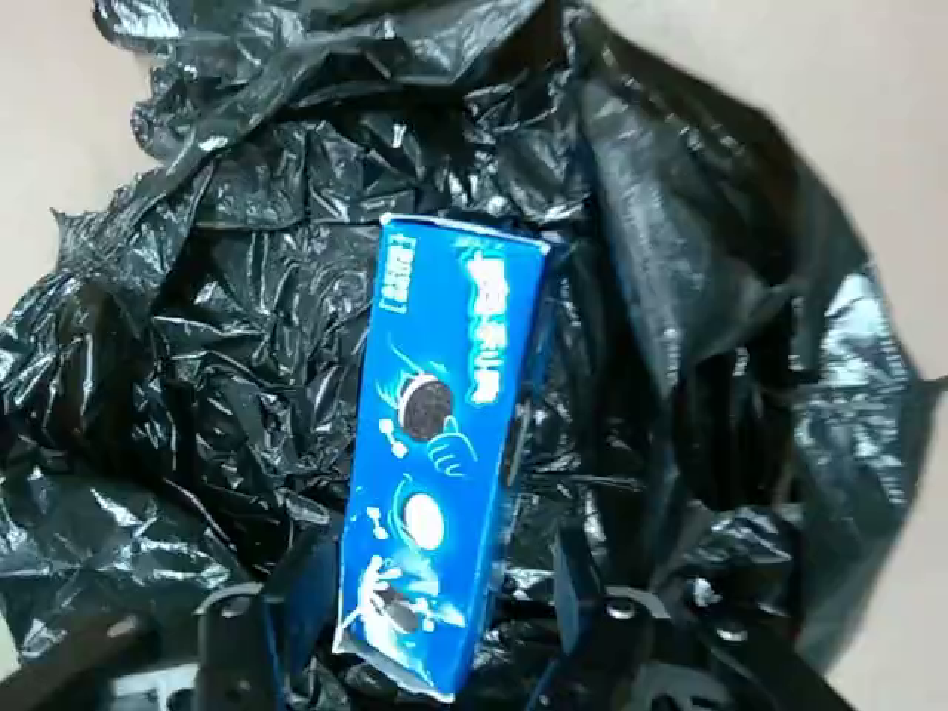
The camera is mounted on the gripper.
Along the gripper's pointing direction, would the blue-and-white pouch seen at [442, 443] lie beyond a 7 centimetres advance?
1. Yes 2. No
2
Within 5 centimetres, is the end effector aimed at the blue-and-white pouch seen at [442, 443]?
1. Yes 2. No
1
